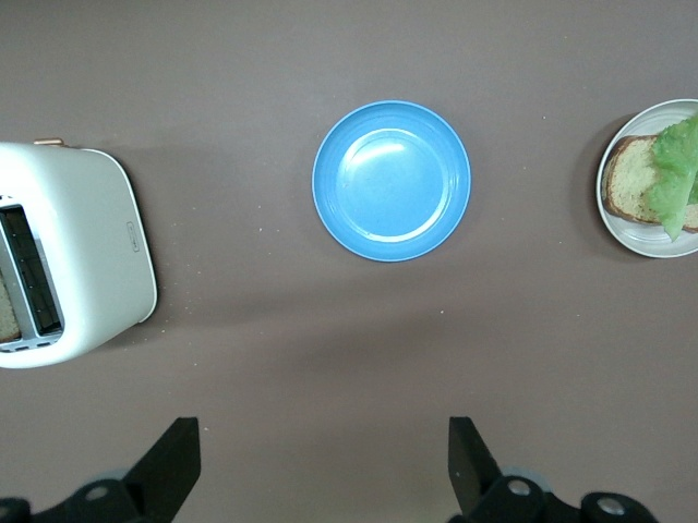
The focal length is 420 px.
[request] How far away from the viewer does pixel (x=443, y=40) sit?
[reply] approx. 20.6 inches
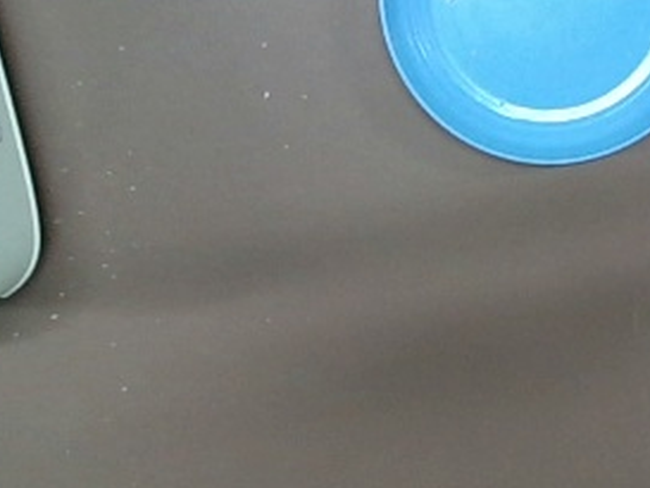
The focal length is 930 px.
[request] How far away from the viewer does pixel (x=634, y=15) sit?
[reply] approx. 20.3 inches
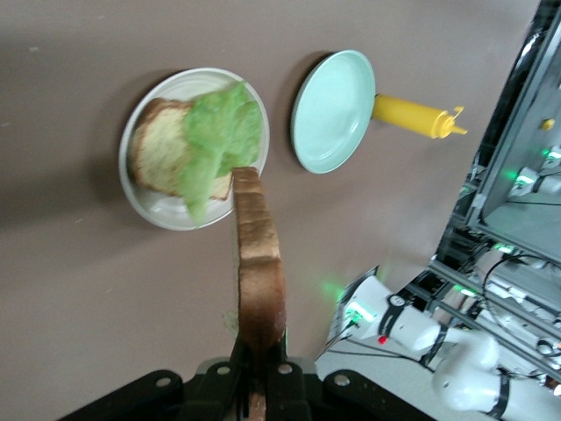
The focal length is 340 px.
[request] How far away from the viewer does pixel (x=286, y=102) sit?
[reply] approx. 20.2 inches
